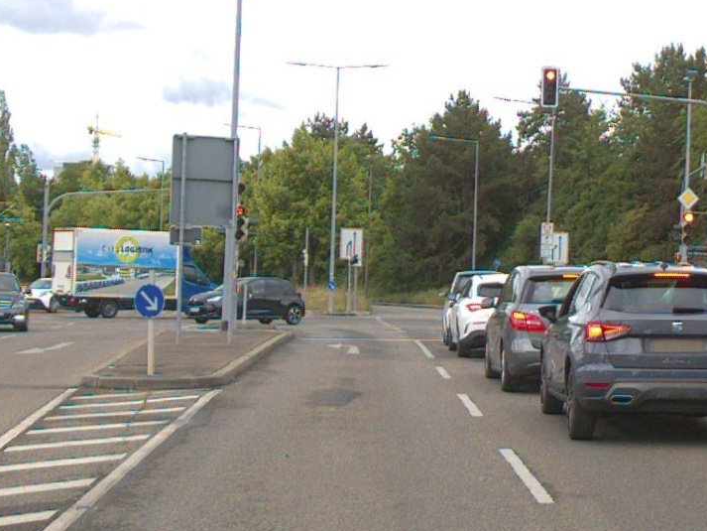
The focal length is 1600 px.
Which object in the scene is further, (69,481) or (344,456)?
(344,456)

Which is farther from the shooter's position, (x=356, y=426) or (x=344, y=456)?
(x=356, y=426)

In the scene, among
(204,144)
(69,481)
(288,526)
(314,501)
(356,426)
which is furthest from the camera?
(204,144)

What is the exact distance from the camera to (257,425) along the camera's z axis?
15.4m

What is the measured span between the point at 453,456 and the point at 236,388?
7592mm

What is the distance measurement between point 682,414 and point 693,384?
2.93ft

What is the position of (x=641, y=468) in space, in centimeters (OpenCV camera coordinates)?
(221, 149, 1224)

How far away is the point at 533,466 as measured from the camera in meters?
12.2

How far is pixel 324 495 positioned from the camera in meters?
10.7

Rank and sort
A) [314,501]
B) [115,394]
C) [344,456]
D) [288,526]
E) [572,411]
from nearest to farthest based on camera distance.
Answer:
[288,526], [314,501], [344,456], [572,411], [115,394]

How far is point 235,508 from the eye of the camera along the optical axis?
10.1m

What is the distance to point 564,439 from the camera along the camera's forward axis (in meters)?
14.1

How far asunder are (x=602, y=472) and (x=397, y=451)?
1.99m

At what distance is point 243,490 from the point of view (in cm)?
1085

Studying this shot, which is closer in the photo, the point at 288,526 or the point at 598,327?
the point at 288,526

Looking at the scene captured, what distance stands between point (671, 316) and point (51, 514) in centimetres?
604

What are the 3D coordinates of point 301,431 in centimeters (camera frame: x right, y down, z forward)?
(-47, 146, 1481)

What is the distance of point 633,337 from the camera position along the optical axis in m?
13.7

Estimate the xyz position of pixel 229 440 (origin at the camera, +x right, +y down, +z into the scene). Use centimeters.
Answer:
(-107, 144, 1389)

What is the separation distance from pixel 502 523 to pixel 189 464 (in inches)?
138

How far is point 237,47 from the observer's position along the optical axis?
37.8 meters

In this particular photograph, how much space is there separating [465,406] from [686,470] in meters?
5.66

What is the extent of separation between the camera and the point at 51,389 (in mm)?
20072
